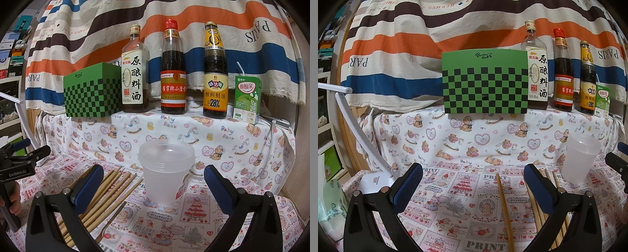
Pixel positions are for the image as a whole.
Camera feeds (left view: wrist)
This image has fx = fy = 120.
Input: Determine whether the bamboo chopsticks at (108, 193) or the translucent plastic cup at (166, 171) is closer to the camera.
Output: the translucent plastic cup
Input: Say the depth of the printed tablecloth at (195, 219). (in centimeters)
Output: 15.3 cm
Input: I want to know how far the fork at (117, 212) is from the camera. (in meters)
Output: 0.169 m
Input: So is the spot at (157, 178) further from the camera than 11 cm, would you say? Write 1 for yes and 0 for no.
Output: 1
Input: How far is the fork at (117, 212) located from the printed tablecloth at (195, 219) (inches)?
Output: 5.4 in
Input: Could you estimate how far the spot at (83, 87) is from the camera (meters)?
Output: 0.251 m
